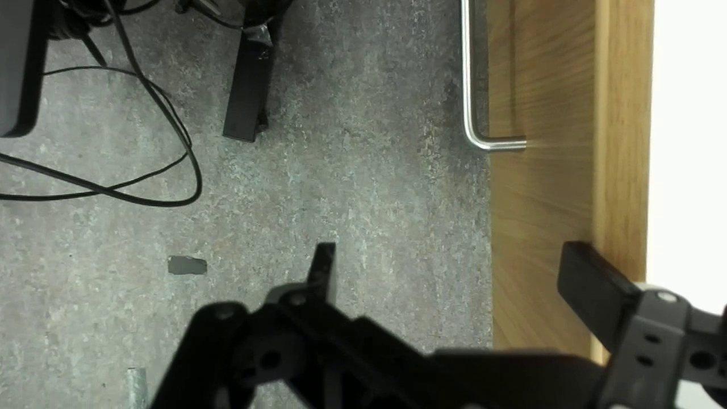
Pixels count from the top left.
Please report the distance between the lens and the spot at pixel <401, 258>. Use centimetres.
98.5
What is the depth value of the spot at pixel <413, 268> in centimetres?
98.7
What is the true 3D distance from the spot at pixel <175, 270> to the spot at pixel <356, 44> in centimetres?
68.0
I want to know how far the spot at pixel <356, 44> is from the camera. Use centimetres.
92.6
